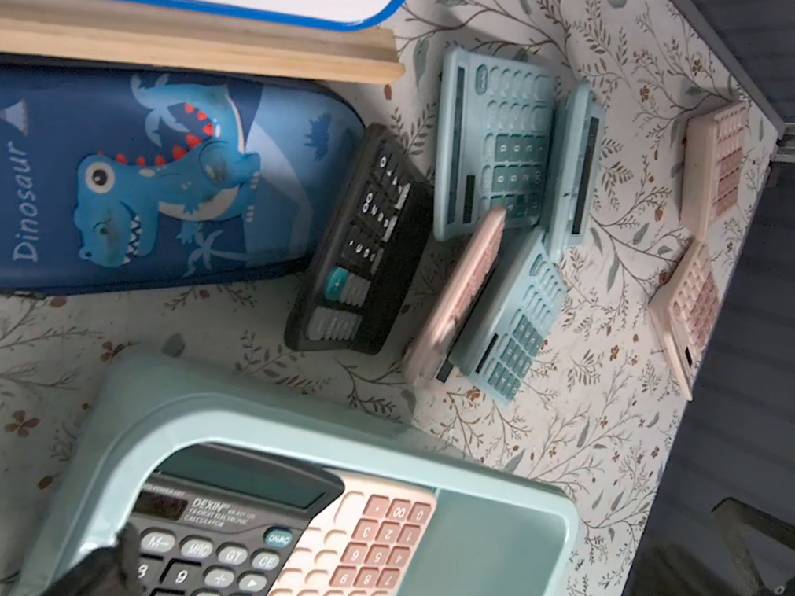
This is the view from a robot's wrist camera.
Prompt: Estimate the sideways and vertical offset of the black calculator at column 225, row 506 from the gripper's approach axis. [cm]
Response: Left: 7.9cm, down: 13.8cm

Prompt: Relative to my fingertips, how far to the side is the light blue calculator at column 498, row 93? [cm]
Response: Right: 8.7cm

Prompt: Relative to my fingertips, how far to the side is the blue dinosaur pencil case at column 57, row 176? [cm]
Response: Left: 14.2cm

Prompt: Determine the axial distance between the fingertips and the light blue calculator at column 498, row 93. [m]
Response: ~0.335m

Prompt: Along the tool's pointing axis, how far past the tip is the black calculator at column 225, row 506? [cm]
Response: ~13.1cm

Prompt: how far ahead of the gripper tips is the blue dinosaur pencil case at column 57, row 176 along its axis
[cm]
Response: ~16.6cm

